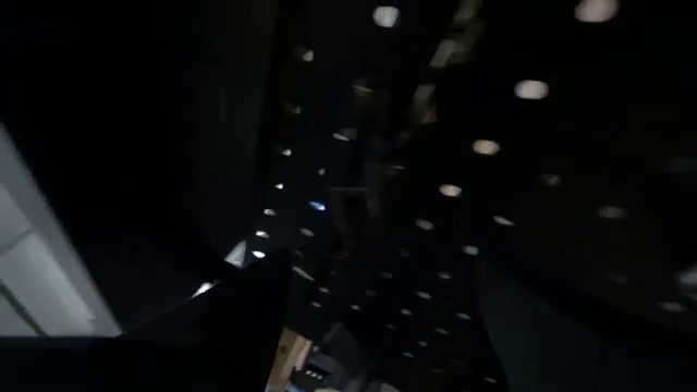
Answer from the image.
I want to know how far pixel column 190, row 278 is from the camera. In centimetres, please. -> 29.7
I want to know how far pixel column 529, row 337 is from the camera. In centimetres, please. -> 7.6
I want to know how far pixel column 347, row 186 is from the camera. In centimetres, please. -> 20.9
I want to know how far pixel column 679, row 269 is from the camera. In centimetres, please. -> 16.1
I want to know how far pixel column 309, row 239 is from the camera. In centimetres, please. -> 26.1
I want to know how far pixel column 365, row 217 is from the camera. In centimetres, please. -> 22.1
